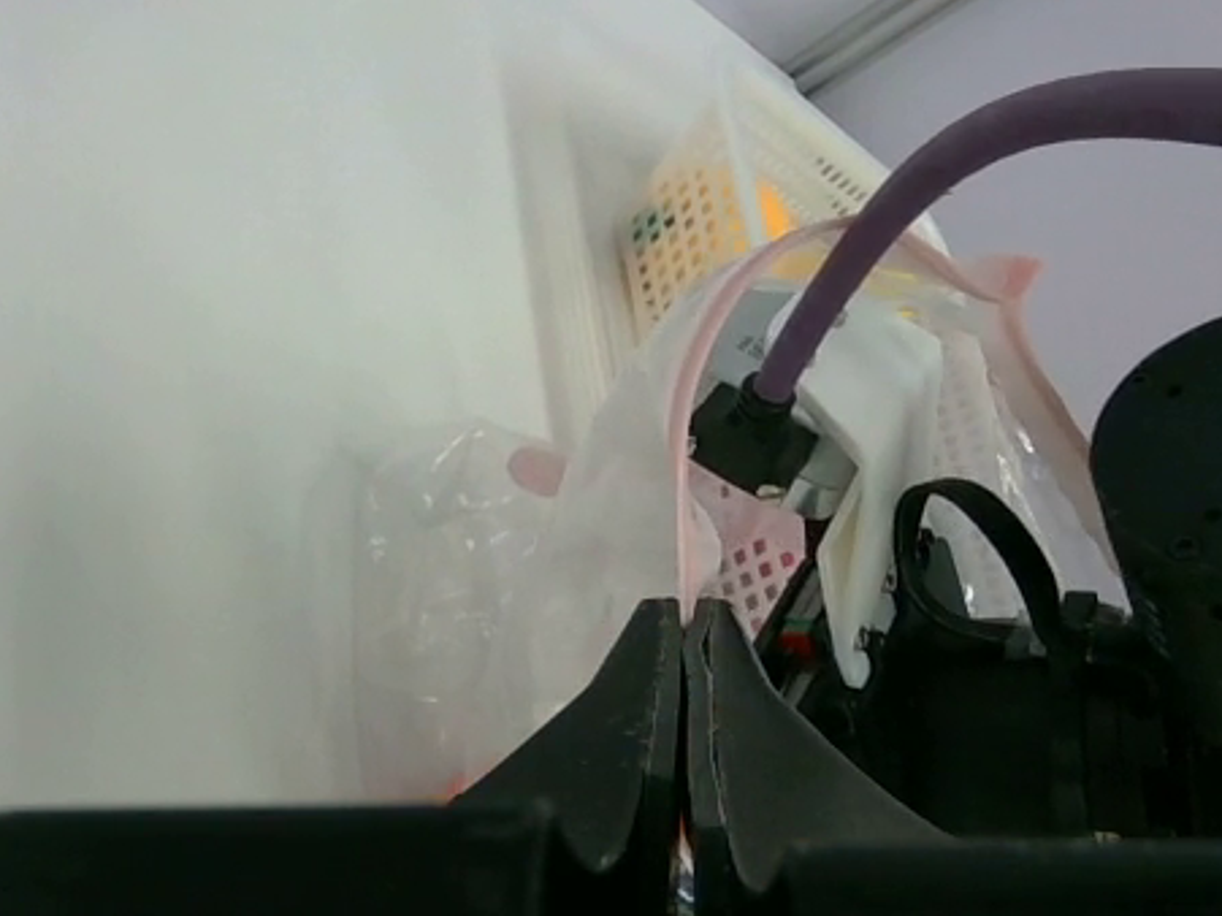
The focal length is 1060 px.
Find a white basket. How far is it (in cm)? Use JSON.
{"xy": [776, 136], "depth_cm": 57.2}
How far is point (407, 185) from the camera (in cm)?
45.4
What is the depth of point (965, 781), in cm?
21.3
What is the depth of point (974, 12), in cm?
85.4
